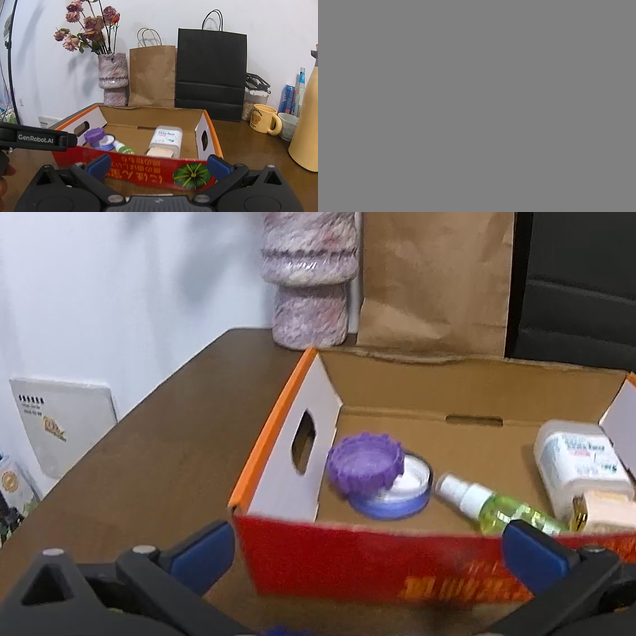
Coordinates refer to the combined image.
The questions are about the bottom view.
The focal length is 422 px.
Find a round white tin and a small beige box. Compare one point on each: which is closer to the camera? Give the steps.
Round white tin: pixel (401, 495), depth: about 30.0 cm
Small beige box: pixel (609, 517), depth: about 24.6 cm
Comparison: 24.6 < 30.0
Closer: small beige box
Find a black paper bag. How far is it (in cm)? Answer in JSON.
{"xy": [604, 258], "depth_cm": 45.5}
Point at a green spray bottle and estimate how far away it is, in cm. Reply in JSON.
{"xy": [492, 506], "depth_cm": 27.8}
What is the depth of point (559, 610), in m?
0.069
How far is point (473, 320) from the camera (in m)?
0.557
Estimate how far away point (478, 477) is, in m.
0.351
